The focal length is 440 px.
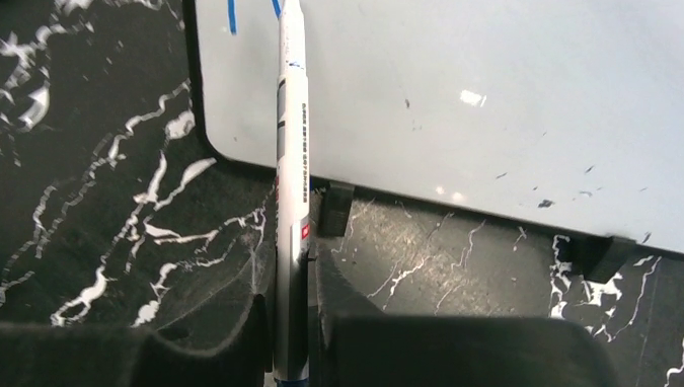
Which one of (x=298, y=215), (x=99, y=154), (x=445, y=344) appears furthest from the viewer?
(x=99, y=154)

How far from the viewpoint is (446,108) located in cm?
19.4

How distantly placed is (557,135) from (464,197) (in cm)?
5.4

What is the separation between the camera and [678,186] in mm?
209

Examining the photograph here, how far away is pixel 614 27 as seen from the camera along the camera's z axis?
16.0 centimetres

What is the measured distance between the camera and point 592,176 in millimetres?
212

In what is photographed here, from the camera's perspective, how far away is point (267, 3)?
168 millimetres

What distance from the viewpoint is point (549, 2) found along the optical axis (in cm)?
15.6

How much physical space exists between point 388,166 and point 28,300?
0.713 feet

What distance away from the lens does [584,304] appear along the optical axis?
0.866 ft

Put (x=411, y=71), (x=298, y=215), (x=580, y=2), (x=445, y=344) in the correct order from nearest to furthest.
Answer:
(x=445, y=344) < (x=298, y=215) < (x=580, y=2) < (x=411, y=71)

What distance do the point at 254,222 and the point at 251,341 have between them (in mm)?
180

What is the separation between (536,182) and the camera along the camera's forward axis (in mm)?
219

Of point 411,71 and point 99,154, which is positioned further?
point 99,154

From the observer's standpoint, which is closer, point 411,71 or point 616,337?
point 411,71

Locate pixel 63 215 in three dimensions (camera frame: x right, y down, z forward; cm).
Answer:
(-16.3, 1.3, 24.6)

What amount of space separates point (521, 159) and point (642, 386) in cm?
16.5

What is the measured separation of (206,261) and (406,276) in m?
0.117

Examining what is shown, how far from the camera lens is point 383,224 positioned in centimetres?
26.1

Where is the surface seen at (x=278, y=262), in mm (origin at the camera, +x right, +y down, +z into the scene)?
(-19, 21, 129)

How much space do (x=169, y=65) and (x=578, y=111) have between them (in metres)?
0.220

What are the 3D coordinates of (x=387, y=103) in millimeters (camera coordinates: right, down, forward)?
(20, -39, 196)

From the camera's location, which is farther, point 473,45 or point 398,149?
point 398,149
